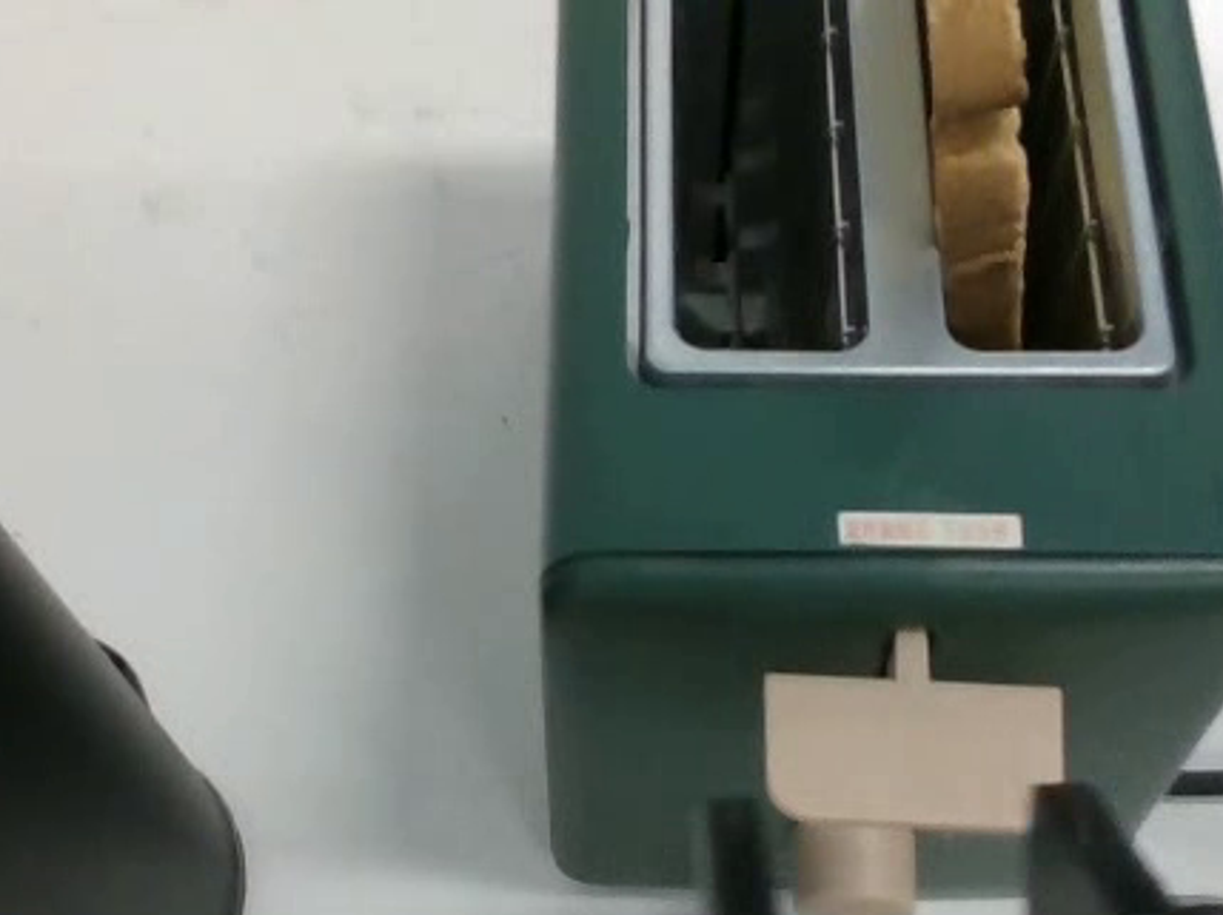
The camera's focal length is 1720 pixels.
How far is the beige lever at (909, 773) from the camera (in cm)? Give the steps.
Real size ≈ 4.9 cm
Endpoints: (778, 810), (1061, 731)
Size in the image = √((1061 − 778)² + (810 − 731)²) = 294 px
Depth = focal length × real size ÷ size in the image = 1720 × 4.9 ÷ 294 = 28.7 cm
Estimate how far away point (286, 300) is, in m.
0.506
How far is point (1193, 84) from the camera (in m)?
0.331
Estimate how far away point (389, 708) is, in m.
0.446
